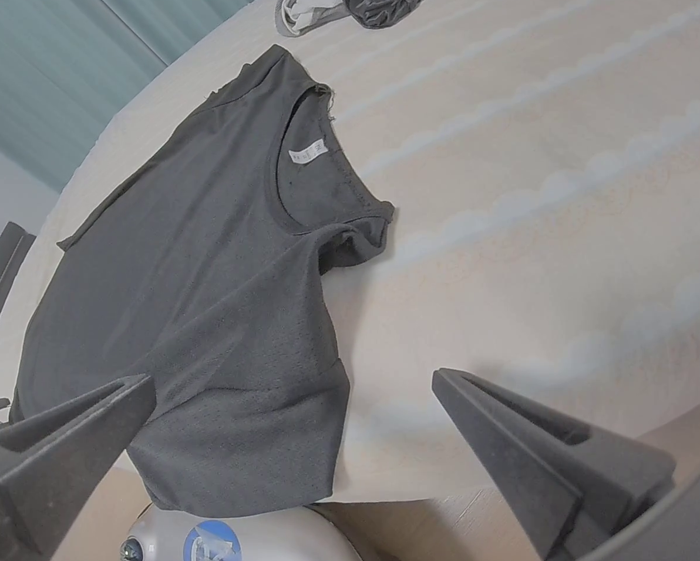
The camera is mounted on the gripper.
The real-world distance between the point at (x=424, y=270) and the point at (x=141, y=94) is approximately 57 inches.
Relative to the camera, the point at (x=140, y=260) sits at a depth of 11 inches.
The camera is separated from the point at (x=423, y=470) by 5 inches.
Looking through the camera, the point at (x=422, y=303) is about 6 inches away.
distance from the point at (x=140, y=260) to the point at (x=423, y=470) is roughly 13 inches
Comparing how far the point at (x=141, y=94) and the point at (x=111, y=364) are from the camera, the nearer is the point at (x=111, y=364).
